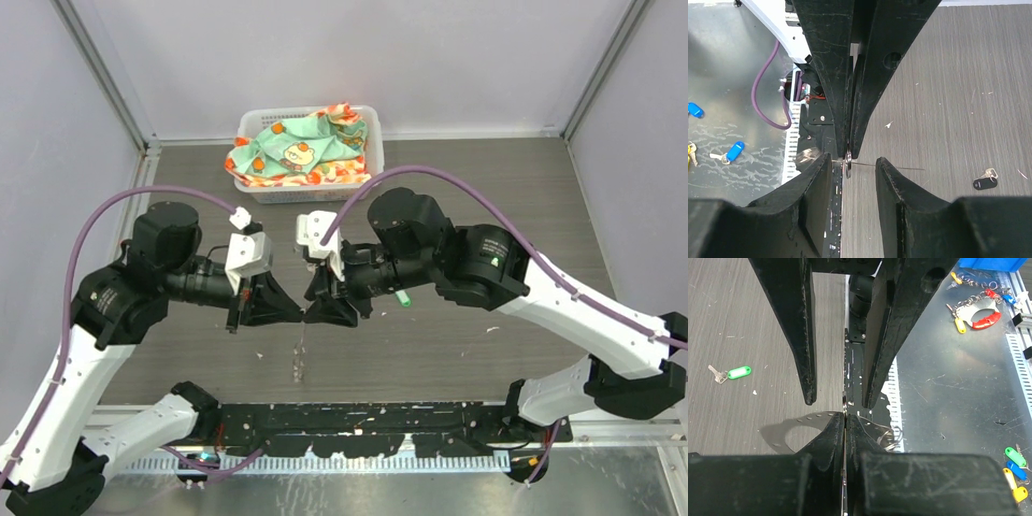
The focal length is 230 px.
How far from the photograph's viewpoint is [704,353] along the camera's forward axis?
49.2cm

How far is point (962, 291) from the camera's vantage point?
0.722 m

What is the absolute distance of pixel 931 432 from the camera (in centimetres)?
52.2

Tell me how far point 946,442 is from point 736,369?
48.7 centimetres

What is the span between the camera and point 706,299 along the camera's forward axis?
1.792 feet

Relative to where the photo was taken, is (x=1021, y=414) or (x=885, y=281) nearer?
(x=885, y=281)

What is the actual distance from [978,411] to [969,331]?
0.235m

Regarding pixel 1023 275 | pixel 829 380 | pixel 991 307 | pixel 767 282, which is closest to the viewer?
pixel 767 282

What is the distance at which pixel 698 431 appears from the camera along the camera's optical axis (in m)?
0.429

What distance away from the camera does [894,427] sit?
0.511 m

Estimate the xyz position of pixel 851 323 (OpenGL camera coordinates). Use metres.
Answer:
(-0.023, 0.162, -0.593)

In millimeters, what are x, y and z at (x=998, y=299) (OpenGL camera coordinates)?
(426, 269, -735)

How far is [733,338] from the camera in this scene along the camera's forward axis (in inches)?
20.45

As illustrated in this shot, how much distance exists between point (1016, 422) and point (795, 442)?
52.3cm

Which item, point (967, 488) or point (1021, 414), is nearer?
point (967, 488)

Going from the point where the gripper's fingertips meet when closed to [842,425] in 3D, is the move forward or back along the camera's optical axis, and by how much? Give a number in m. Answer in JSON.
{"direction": "back", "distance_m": 0.033}

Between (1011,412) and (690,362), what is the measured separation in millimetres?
752

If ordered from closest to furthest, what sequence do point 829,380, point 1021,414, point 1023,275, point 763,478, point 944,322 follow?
point 763,478 < point 829,380 < point 1021,414 < point 944,322 < point 1023,275

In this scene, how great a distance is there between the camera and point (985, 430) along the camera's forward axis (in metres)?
0.551

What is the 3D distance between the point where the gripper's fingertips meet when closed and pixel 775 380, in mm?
395

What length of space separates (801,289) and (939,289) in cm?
71.9

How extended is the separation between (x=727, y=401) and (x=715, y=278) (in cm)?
34.5

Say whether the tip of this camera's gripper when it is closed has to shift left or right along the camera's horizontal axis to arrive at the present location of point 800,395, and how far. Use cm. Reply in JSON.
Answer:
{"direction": "left", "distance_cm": 12.0}

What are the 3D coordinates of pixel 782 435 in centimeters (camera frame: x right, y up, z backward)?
(-15.7, -9.8, -45.9)

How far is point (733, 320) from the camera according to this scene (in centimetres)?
53.7

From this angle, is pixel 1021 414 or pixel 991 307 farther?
pixel 991 307

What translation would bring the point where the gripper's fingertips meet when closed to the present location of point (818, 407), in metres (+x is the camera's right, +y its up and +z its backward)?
(-0.080, -0.025, -0.348)
